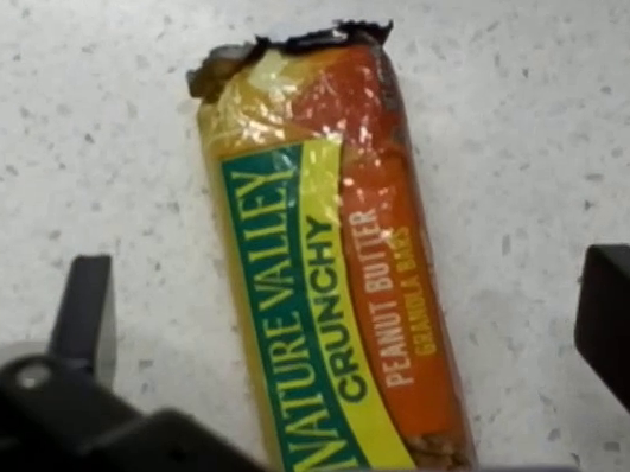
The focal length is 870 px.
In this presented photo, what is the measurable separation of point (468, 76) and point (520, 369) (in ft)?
0.218

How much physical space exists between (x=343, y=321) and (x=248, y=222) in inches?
1.05

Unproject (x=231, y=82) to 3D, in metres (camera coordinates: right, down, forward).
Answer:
(-0.017, -0.032, 0.177)

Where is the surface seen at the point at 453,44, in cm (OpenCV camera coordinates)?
(3.1, -4.4, 20.5)

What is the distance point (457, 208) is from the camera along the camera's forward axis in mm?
203

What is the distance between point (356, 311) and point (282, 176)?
3.0cm

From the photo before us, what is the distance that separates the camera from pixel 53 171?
0.191 m

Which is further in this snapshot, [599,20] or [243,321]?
[599,20]

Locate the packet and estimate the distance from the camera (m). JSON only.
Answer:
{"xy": [325, 246], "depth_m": 0.173}

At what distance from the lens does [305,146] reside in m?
0.174

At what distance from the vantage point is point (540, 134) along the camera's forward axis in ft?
0.676

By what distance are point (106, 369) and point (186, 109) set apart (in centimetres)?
7.6

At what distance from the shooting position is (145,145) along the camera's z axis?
0.194m

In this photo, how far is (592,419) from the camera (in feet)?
0.667

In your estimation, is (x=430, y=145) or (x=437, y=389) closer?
(x=437, y=389)

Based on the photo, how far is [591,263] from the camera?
167mm

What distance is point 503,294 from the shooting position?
0.665 feet
